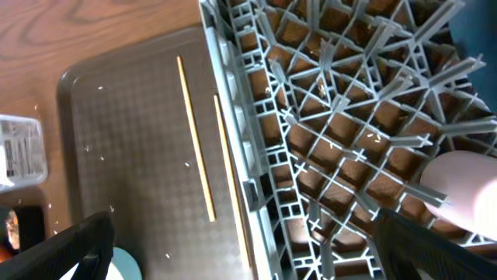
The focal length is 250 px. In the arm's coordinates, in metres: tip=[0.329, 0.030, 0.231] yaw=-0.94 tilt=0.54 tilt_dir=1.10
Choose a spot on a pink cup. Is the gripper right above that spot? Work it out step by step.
Pink cup: pixel (466, 190)
Spot straight below the gripper: (294, 176)
Offset right in the image ≈ 0.142 m
Offset up in the image ≈ 0.001 m
Image right, in the arm's axes = (cos(yaw), sin(yaw)) = (cos(-0.94), sin(-0.94)) = (0.590, -0.808)
Image up, in the arm's axes = (-sin(yaw), cos(yaw)) = (0.808, 0.590)
Move = offset right × image right + offset up × image up = 0.142 × (0.590, -0.808) + 0.001 × (0.808, 0.590) = (0.085, -0.114) m
Goal = tip + move = (0.329, 0.030) + (0.085, -0.114) = (0.414, -0.084) m
Length of the move = √(0.085² + (-0.114)²) = 0.142 m
Lined up (within 0.02 m)? 0.142 ≥ 0.02, so no
